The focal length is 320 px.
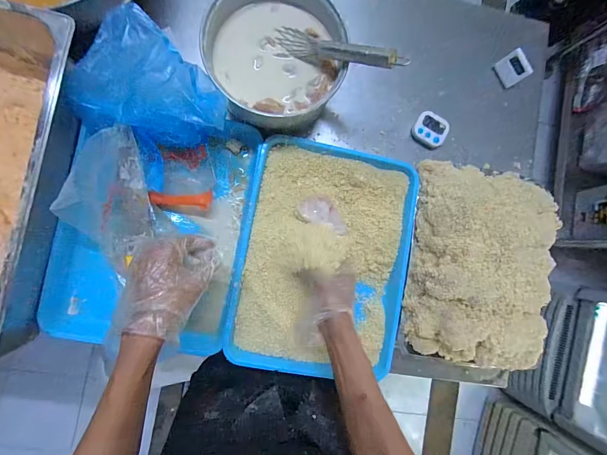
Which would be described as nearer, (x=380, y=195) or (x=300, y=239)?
(x=300, y=239)

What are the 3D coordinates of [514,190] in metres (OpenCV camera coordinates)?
(0.386, -0.068, 0.580)

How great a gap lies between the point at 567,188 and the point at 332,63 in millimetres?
1495

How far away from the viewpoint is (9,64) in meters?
0.561

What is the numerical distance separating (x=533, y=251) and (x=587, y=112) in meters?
1.430

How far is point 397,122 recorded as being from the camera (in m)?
0.673

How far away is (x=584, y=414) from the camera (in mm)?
1163

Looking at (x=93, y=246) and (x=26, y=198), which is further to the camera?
(x=93, y=246)

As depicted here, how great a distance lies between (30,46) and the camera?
569 millimetres

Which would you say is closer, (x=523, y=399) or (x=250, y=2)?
(x=250, y=2)

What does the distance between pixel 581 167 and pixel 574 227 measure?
0.277 meters

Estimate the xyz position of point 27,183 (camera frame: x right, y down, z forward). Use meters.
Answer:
(-0.363, -0.058, 0.418)

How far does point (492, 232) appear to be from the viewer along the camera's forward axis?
1.820ft

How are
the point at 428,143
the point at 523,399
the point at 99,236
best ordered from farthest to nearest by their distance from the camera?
the point at 523,399
the point at 428,143
the point at 99,236

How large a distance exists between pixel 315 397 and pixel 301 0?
26.43 inches

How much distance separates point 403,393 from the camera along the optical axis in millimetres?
1485

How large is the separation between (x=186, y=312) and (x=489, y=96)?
28.88 inches

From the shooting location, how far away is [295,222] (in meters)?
0.577

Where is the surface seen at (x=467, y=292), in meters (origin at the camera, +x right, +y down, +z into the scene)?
(0.274, 0.110, 0.532)

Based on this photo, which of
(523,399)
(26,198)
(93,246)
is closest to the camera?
(26,198)

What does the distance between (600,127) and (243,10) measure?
1691 millimetres

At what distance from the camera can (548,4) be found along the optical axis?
1.681 meters

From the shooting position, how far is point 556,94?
160.7 cm
